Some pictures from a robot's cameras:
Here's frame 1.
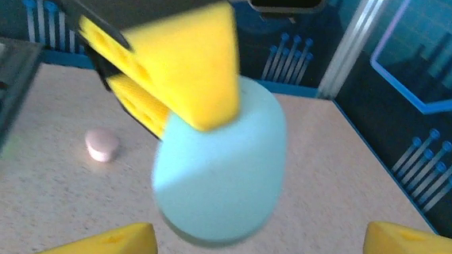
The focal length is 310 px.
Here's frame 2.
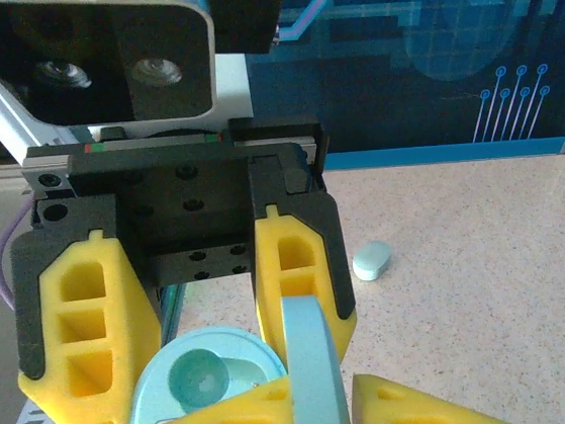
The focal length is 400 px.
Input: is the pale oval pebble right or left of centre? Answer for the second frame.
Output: right
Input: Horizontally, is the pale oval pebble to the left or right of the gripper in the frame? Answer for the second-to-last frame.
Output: left
